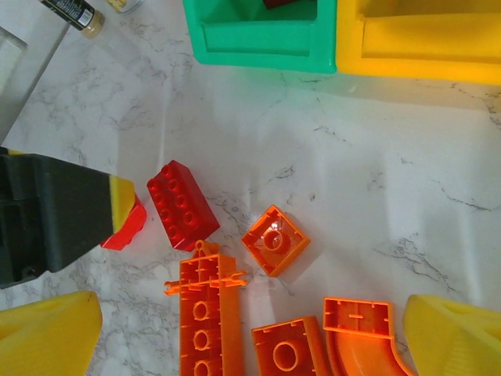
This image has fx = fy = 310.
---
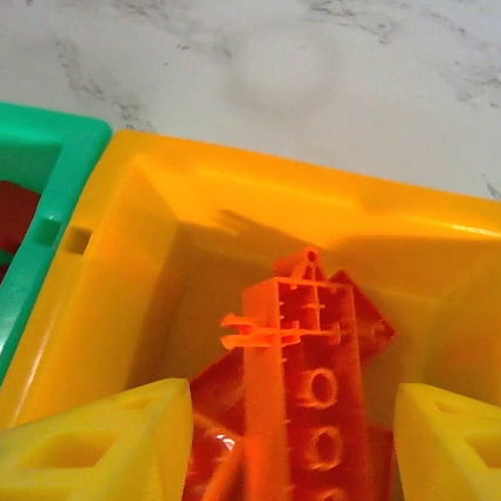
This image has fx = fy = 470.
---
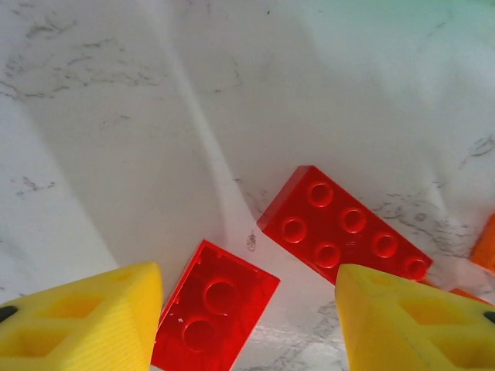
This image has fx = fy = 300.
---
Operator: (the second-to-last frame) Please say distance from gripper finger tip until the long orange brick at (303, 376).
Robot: ~3.8cm
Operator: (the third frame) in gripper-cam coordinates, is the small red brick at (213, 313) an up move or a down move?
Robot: down
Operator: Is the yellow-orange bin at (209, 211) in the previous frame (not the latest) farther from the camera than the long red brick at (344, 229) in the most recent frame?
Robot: yes
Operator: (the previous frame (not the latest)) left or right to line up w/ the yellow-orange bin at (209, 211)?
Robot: left
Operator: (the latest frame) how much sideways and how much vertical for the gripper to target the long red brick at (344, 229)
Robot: right 3.5cm / up 0.3cm
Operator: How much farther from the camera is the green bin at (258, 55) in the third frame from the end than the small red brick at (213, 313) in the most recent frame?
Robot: 9.9cm
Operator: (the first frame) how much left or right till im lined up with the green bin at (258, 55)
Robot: right 0.3cm
